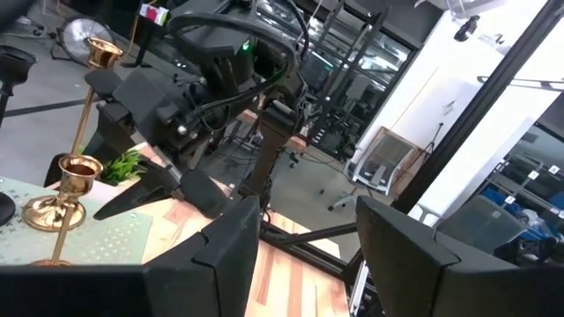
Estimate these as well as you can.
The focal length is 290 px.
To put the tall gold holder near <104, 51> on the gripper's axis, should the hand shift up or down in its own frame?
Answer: Go up.
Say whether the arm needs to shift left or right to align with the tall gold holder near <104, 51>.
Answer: Pretty sure it's left.
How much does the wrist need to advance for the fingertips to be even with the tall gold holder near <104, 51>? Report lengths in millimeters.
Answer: 208 mm more.
